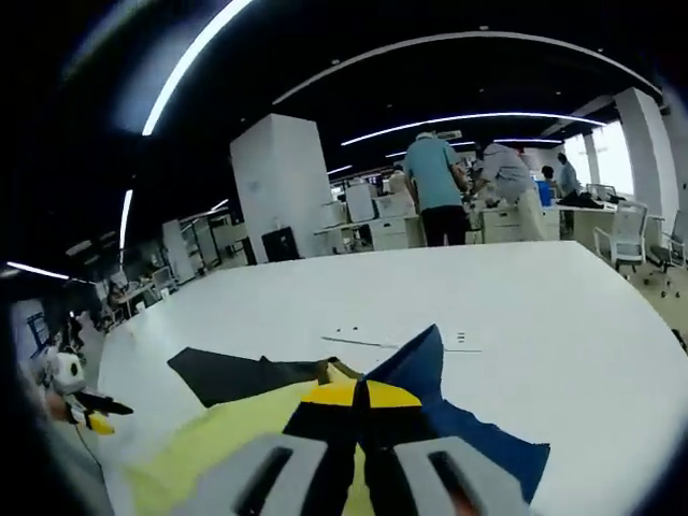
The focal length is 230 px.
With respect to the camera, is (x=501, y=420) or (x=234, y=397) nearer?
(x=501, y=420)

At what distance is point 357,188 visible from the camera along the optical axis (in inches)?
89.71

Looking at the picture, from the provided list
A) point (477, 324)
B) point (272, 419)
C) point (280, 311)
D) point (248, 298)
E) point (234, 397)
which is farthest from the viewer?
point (248, 298)

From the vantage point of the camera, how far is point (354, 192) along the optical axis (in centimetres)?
230.3

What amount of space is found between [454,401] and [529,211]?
180.0 cm

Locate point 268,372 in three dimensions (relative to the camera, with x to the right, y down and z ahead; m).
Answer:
(-0.154, 0.170, 0.345)

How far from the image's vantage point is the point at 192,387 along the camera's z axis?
0.313 m

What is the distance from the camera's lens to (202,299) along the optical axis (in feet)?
2.984

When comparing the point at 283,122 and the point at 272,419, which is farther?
the point at 283,122

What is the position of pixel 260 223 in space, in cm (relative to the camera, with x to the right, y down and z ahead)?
(-131.3, -69.7, 283.8)

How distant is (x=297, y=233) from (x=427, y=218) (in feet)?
5.264

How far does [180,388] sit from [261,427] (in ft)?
0.817

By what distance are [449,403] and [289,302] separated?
530 millimetres

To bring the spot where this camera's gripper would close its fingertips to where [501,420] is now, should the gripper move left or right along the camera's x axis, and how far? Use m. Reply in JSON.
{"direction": "right", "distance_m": 0.145}

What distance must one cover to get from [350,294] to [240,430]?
0.446 m

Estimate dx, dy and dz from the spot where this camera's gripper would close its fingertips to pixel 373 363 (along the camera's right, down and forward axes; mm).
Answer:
(14, 82, 200)

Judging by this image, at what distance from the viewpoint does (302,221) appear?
2.760m

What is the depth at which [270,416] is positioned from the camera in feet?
0.799

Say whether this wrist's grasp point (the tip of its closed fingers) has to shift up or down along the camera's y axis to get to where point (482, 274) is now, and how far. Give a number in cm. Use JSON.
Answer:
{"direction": "up", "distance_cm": 5.4}

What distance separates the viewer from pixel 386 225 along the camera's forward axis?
2213 millimetres

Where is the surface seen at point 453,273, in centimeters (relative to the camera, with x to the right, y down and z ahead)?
(26.5, -0.2, 58.9)

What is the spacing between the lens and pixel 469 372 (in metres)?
0.257

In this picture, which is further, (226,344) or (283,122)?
(283,122)

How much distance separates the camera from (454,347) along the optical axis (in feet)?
1.034

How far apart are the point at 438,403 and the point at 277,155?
2.914 metres

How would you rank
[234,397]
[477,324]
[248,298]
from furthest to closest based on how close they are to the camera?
1. [248,298]
2. [477,324]
3. [234,397]

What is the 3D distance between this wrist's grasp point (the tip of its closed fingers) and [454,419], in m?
0.154
